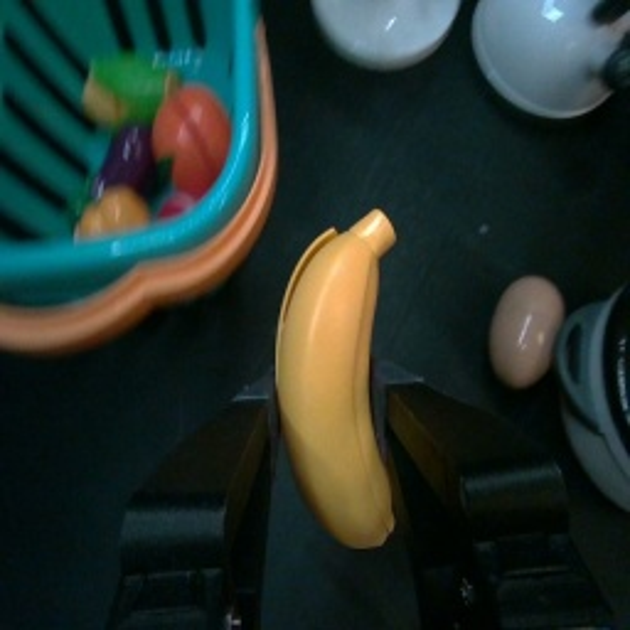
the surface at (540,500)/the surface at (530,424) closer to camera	The surface at (540,500)
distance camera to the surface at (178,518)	7.0 cm
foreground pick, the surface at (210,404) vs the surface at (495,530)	The surface at (495,530)
